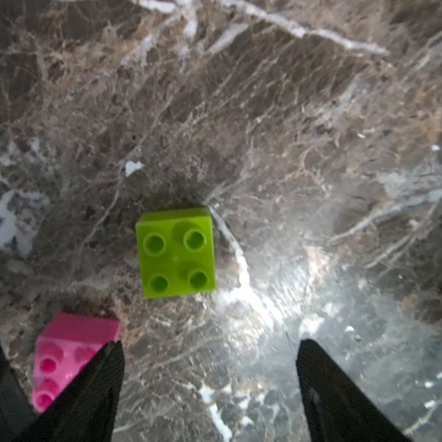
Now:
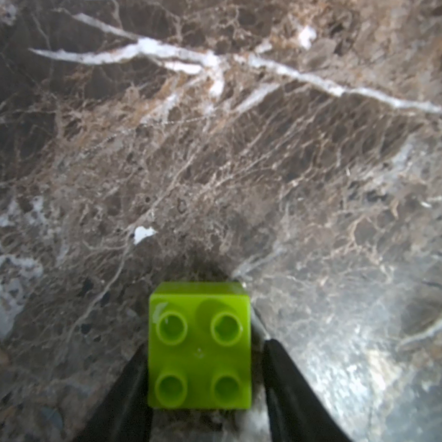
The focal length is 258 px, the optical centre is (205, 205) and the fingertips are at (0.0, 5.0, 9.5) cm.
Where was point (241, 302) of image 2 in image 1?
[205, 221]
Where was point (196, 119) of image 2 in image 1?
[172, 60]
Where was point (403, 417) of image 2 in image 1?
[327, 287]
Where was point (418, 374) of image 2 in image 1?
[340, 259]
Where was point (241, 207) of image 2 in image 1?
[214, 141]
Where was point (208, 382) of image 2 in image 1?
[185, 277]
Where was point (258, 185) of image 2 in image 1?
[228, 122]
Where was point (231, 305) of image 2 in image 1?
[197, 224]
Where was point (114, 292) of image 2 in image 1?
[113, 215]
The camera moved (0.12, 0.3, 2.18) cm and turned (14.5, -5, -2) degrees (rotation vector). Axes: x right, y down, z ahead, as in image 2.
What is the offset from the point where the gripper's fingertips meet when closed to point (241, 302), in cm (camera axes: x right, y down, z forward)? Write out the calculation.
Same point in image 1: (205, 221)
Lens distortion: small, but non-square pixels can throw off triangulation
Depth by eye ≈ 7.8 cm
Right of the camera ≈ 1.1 cm
Down from the camera ≈ 2.7 cm
From the fingertips = (right, down, depth) - fingertips = (1.1, 2.7, 7.8) - (0.0, 5.0, 9.5) = (1.1, -2.3, -1.7) cm
Would the fingertips close on that exact spot? no
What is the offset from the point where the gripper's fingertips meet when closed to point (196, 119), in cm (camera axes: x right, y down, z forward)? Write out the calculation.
Same point in image 1: (172, 60)
Lens distortion: small, but non-square pixels can throw off triangulation
Depth by eye ≈ 10.5 cm
Right of the camera ≈ -0.4 cm
Down from the camera ≈ -3.3 cm
From the fingertips = (right, down, depth) - fingertips = (-0.4, -3.3, 10.5) - (0.0, 5.0, 9.5) = (-0.4, -8.3, 1.0) cm
Would the fingertips close on that exact spot? no
